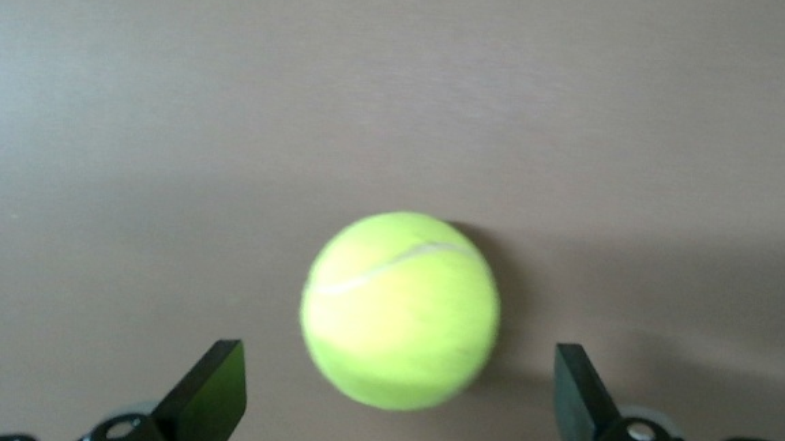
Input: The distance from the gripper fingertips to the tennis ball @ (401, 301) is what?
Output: about 0.019 meters
